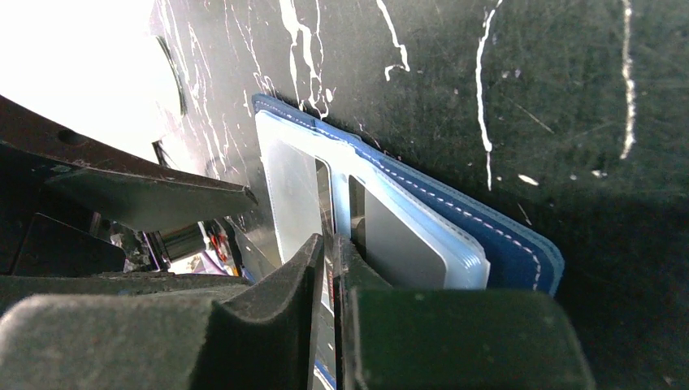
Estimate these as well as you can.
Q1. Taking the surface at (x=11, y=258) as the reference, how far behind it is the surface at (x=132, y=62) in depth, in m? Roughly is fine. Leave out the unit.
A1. 0.46

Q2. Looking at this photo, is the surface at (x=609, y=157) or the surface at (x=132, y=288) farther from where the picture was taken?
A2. surface at (x=132, y=288)

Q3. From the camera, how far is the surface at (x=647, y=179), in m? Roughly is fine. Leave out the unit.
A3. 0.06

